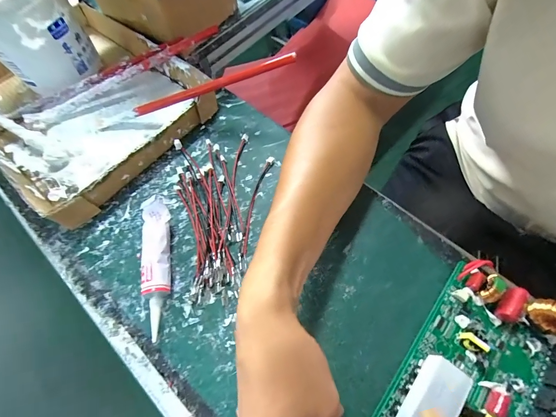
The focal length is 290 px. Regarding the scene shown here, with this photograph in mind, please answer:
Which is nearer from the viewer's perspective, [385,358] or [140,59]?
[385,358]

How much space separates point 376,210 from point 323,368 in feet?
0.572

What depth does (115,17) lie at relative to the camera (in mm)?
459

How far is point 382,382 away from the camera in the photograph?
23.9cm

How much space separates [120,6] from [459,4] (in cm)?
46.0

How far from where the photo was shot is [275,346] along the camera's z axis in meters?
0.170

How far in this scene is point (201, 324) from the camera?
26.6 centimetres

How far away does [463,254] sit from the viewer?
28.4cm

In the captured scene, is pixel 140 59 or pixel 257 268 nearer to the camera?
pixel 257 268

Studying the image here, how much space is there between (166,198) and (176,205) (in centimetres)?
1.6

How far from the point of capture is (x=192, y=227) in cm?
30.7

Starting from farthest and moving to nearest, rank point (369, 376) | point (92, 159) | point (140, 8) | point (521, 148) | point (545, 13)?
point (140, 8)
point (92, 159)
point (521, 148)
point (369, 376)
point (545, 13)

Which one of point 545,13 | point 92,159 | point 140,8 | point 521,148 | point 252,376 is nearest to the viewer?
point 252,376

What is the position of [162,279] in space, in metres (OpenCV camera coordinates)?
(-0.106, 0.065, 0.266)

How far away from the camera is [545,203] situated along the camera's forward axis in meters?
0.297

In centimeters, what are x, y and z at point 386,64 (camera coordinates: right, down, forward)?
(9.0, -12.0, 24.1)

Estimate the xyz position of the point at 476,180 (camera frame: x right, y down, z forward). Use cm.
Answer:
(28.2, -4.0, 41.2)

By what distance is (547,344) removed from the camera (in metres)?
0.242

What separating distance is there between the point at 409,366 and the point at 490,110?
24.3 cm

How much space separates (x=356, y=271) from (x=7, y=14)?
1.531ft

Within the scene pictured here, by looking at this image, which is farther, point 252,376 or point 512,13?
point 512,13

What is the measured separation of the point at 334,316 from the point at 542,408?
16.1 cm

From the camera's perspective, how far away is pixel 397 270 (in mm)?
280
